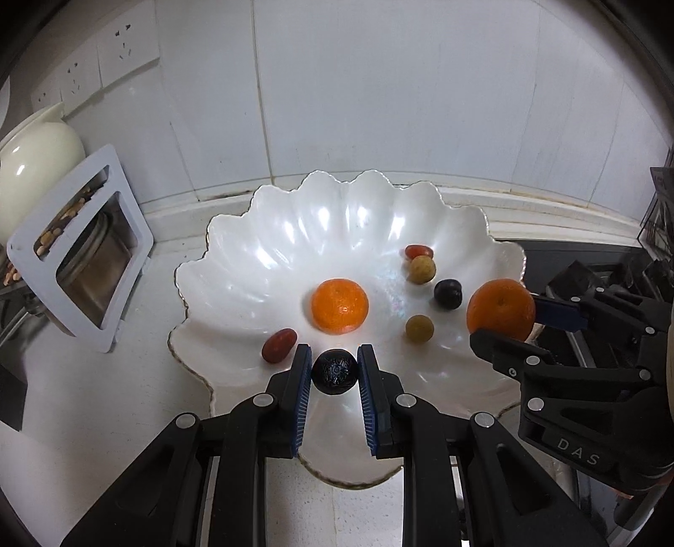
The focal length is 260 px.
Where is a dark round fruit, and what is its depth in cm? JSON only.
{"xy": [335, 367], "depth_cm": 11.5}
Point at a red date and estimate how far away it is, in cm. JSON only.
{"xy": [279, 344], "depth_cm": 18.8}
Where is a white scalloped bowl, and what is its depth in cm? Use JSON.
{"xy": [260, 268], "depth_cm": 23.3}
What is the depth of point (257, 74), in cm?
18.7
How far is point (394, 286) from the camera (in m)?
0.243
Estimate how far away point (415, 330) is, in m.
0.193
